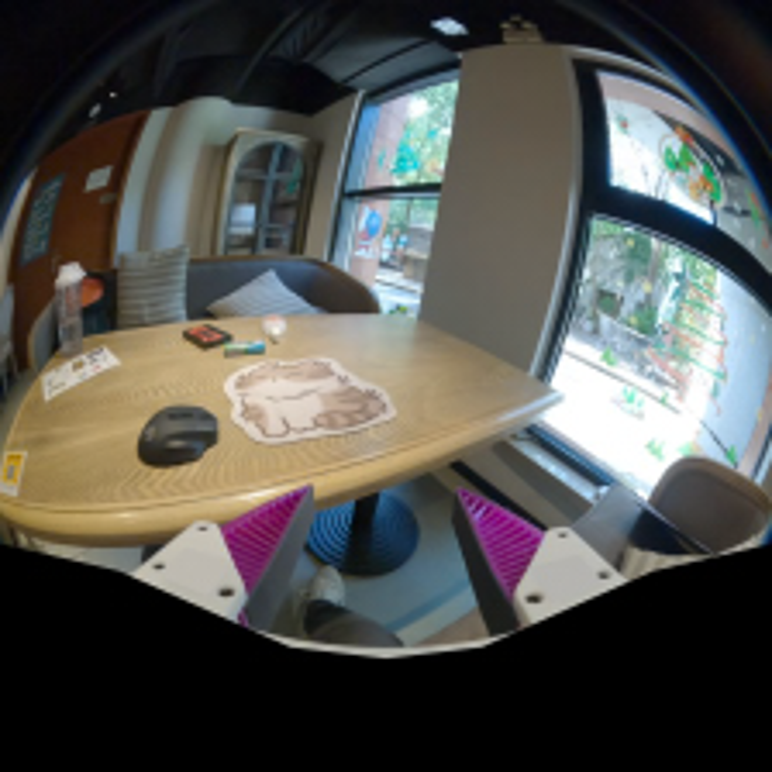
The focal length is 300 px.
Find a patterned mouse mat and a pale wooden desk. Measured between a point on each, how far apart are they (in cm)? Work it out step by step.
Patterned mouse mat: pixel (308, 398), depth ≈ 45.5 cm
Pale wooden desk: pixel (415, 408), depth ≈ 48.6 cm
Difference in the image plane ≈ 16.8 cm
Depth difference = 48.6 - 45.5 = 3.1 cm
Total distance = √(difference in the image plane² + depth difference²) = √(16.8² + 3.1²) = 17.1 cm
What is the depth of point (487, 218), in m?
1.13
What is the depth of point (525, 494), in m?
1.24
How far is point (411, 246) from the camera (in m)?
1.76
